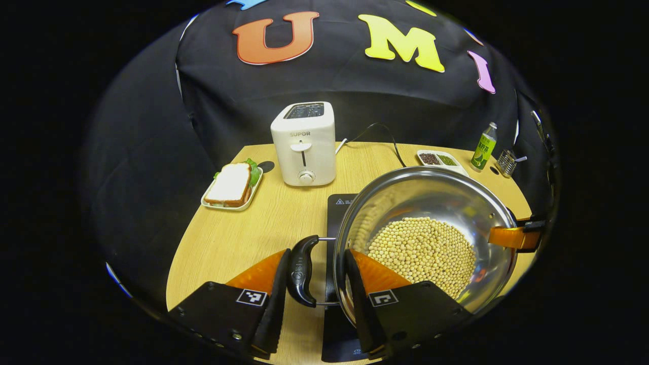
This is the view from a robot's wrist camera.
farther object (the black induction cooktop at <338, 208> | the plate at <243, 207>) ... the plate
farther object (the white toaster at <304, 144> | the steel pot at <431, 195>) ... the white toaster
farther object (the spot at pixel <409, 244> | the spot at pixel <458, 144>) ... the spot at pixel <458, 144>
